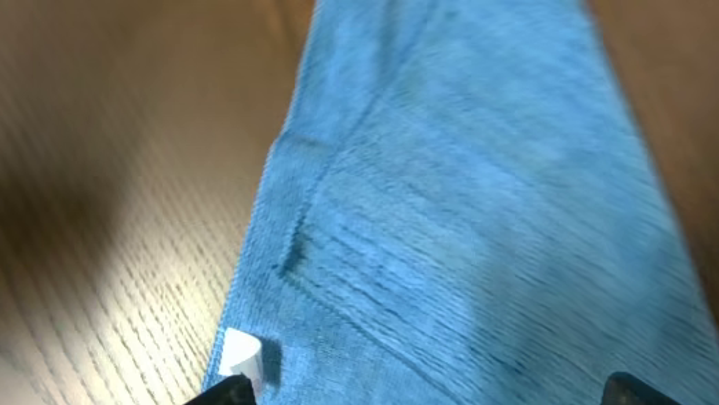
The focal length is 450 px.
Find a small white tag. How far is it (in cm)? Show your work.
Position in the image: (241, 346)
Edges: (220, 357), (262, 365)
Size in pixels = sqrt((262 - 220)**2 + (365 - 357)**2) = 43 px
Real size ~ 2.0 cm
Depth = focal length * real size / size in pixels = 450 * 2.0 / 43 = 20.9 cm
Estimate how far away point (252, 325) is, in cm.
20.5
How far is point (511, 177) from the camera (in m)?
0.21
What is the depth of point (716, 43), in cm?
21.8
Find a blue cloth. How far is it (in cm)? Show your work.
Position in the image: (464, 277)
Edges: (244, 247), (683, 247)
Size in pixels = 683 - 244 = 439 px
Real size ~ 20.7 cm
Depth = focal length * real size / size in pixels = 450 * 20.7 / 439 = 21.2 cm
